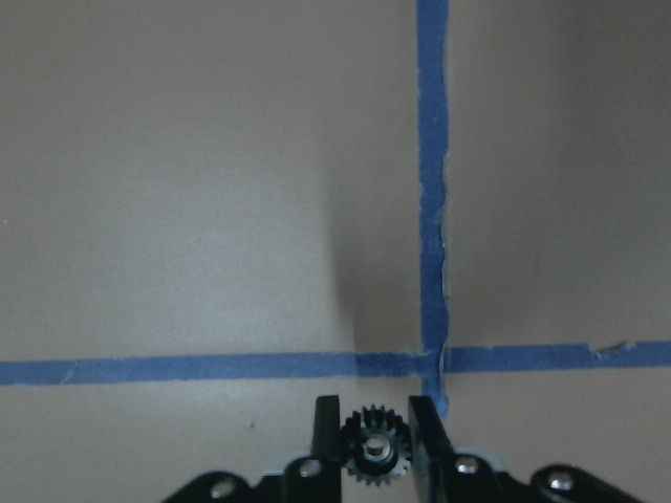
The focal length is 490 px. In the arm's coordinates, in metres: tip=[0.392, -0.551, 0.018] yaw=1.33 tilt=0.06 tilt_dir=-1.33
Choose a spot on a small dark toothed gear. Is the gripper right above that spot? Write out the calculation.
Small dark toothed gear: at (375, 435)
Spot straight below the gripper: (373, 426)
Offset right in the image ~ 0.000 m
Offset up in the image ~ 0.003 m
Image right, in the arm's axes = (cos(yaw), sin(yaw)) = (cos(1.33), sin(1.33)) = (0.238, 0.971)
Image up, in the arm's axes = (-sin(yaw), cos(yaw)) = (-0.971, 0.238)
Move = offset right * image right + offset up * image up = 0.000 * (0.238, 0.971) + 0.003 * (-0.971, 0.238) = (-0.003, 0.001) m
New position = tip + move = (0.392, -0.551) + (-0.003, 0.001) = (0.389, -0.550) m
Distance to move = sqrt((-0.003)**2 + 0.001**2) = 0.003 m
Lined up (within 0.02 m)? 0.003 < 0.02, so yes
